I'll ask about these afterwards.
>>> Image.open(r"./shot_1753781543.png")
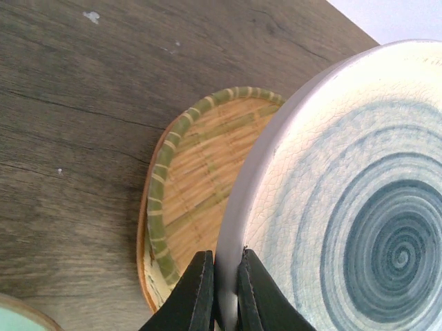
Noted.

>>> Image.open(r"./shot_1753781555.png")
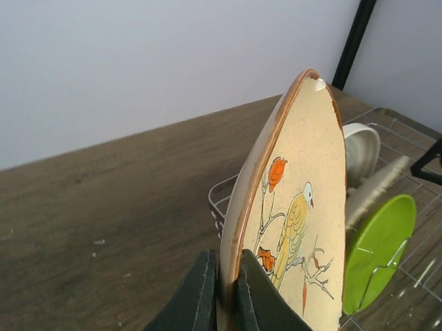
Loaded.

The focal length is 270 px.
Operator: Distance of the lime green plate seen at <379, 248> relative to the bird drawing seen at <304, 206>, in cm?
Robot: 17.5 cm
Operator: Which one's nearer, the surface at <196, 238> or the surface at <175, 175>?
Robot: The surface at <196, 238>
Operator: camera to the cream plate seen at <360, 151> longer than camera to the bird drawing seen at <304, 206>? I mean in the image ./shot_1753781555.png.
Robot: Yes
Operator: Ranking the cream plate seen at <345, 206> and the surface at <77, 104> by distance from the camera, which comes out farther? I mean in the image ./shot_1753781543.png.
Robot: The surface at <77, 104>
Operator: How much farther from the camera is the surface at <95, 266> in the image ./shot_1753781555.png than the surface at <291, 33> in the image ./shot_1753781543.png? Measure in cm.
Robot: 5.8 cm
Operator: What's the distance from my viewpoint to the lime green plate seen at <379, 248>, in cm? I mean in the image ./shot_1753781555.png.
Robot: 28.6 cm
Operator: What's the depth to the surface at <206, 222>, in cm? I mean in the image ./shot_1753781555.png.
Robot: 42.5 cm
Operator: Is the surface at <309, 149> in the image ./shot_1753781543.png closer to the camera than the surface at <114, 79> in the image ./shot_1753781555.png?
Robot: Yes
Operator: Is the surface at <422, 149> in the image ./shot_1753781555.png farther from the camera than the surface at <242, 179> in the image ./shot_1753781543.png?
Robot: Yes
